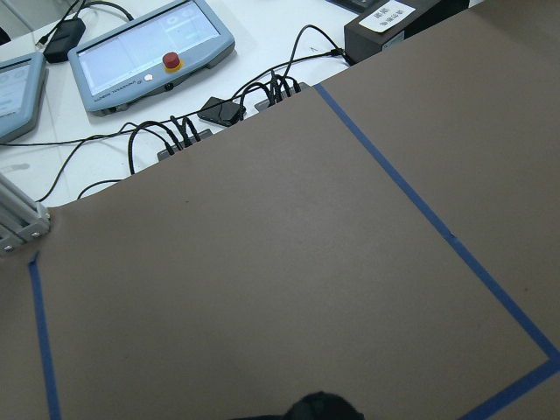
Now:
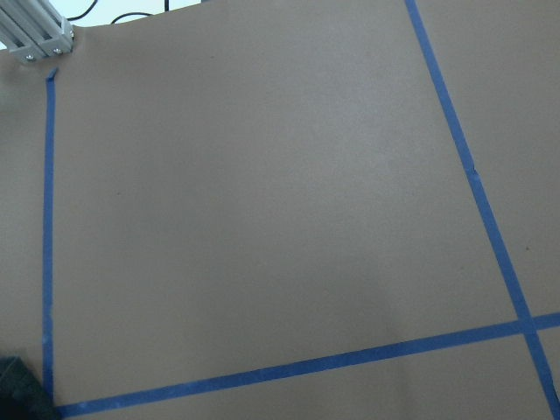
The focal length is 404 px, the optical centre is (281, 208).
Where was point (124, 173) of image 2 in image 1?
[128, 333]
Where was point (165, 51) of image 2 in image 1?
[141, 207]
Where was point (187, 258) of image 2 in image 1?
[216, 402]
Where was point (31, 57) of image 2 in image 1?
[9, 247]
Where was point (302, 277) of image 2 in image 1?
[337, 384]
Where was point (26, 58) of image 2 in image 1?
[4, 249]
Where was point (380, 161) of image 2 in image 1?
[368, 250]
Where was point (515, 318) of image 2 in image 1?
[547, 357]
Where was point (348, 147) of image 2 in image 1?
[336, 246]
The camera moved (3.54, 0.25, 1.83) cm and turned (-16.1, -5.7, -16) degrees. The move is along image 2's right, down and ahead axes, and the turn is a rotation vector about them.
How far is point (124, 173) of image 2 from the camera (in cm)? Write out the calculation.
Same point in image 1: (128, 333)
Lens distortion: small
With the camera's turn undone = (128, 333) rotated by (16.1, 5.7, 16) degrees = (165, 177)
Disparity in x = 165 - 124 = 41 px
Pixels from centre = 165 - 281 = -116 px
Depth = (focal length * move right - pixels from centre * move ahead) / disparity = (404 * 3.54 - (-116) * 1.83) / 41 = (1430.16 - (-212.28)) / 41 = 1642.44 / 41 = 40.1 cm
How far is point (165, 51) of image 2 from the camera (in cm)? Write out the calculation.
Same point in image 1: (141, 207)
Lens distortion: small
With the camera's turn undone = (141, 207) rotated by (16.1, 5.7, 16) degrees = (200, 59)
Disparity in x = 200 - 165 = 35 px
Pixels from centre = 200 - 281 = -81 px
Depth = (focal length * move right - pixels from centre * move ahead) / disparity = (404 * 3.54 - (-81) * 1.83) / 35 = (1430.16 - (-148.23)) / 35 = 1578.39 / 35 = 45.1 cm
